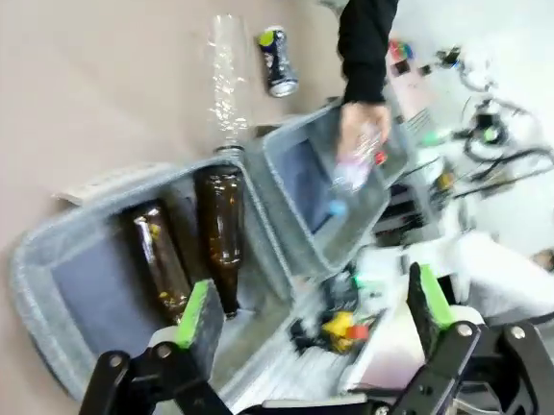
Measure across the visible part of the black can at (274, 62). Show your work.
Real size ≈ 4.8 cm
Edges: (265, 65), (289, 58)
Size in the image = √((289 − 265)² + (65 − 58)²) = 25 px
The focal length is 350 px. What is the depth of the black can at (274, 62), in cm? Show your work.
Distance from the camera = focal length × real size / size in the image = 350 × 4.8 / 25 = 67.2 cm
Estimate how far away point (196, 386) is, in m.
0.080
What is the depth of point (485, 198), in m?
3.419
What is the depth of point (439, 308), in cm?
10.6
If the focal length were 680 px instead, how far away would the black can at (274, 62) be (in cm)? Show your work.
Distance from the camera = focal length × real size / size in the image = 680 × 4.8 / 25 = 130.6 cm
